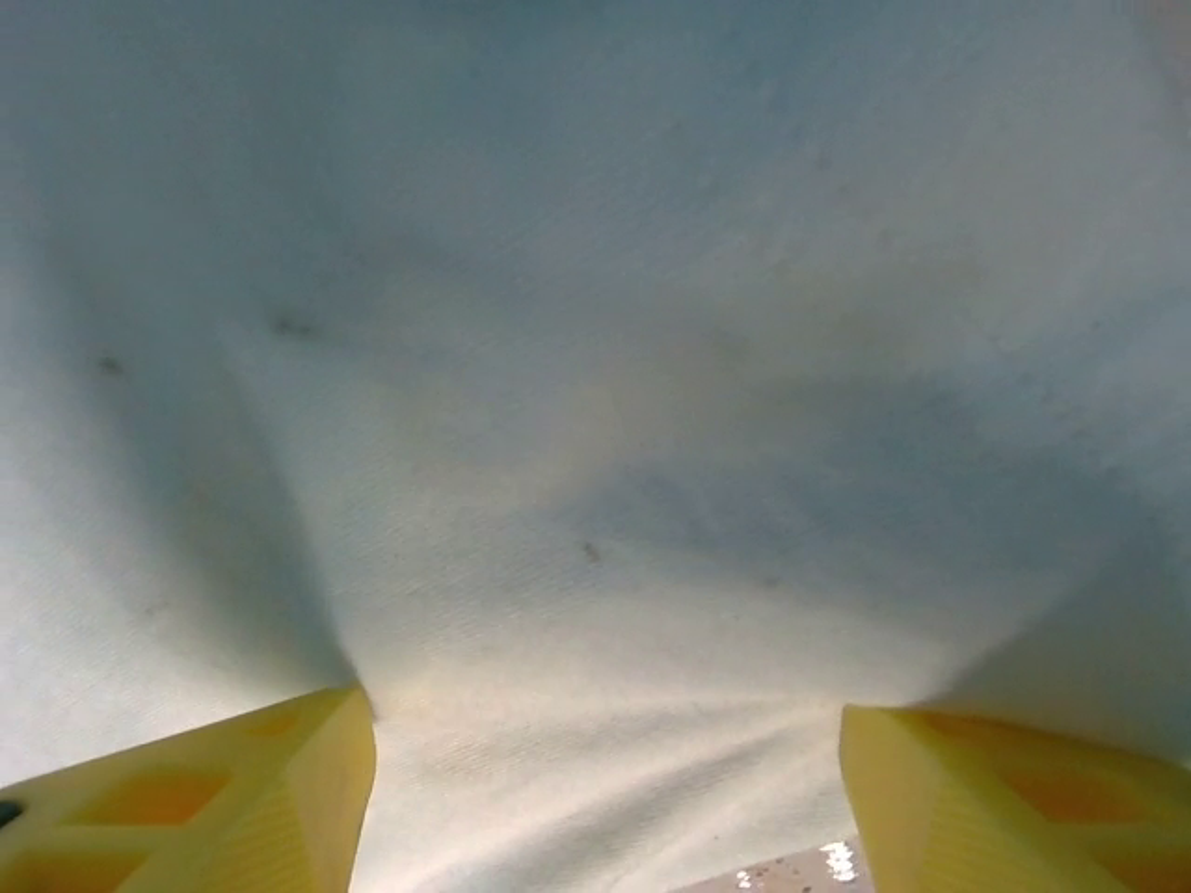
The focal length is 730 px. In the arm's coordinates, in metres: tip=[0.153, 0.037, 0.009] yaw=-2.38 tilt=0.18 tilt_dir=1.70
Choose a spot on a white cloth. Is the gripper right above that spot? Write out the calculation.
White cloth: pixel (642, 382)
Spot straight below the gripper: (611, 702)
Offset right in the picture ~ 0.003 m
Offset up in the picture ~ 0.050 m
Picture right, in the arm's axes = (cos(yaw), sin(yaw)) = (cos(-2.38), sin(-2.38)) = (-0.724, -0.690)
Picture up, in the arm's axes = (-sin(yaw), cos(yaw)) = (0.690, -0.724)
Move = offset right * picture right + offset up * picture up = 0.003 * (-0.724, -0.690) + 0.050 * (0.690, -0.724) = (0.032, -0.038) m
Target = tip + move = (0.153, 0.037) + (0.032, -0.038) = (0.185, -0.001) m
Length of the move = sqrt(0.032**2 + (-0.038)**2) = 0.050 m
Lined up (within 0.02 m)? 0.050 >= 0.02, so no
